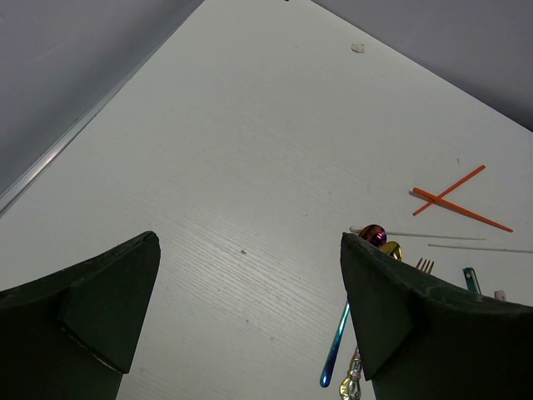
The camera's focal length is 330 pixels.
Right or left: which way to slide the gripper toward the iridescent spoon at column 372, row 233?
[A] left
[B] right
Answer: [B] right
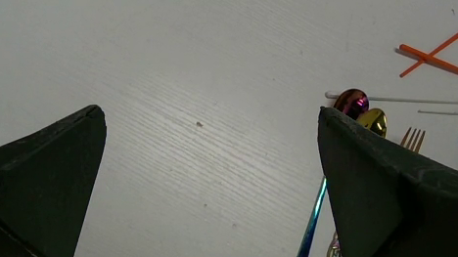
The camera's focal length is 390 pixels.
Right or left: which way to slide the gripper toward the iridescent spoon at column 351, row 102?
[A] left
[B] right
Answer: [B] right
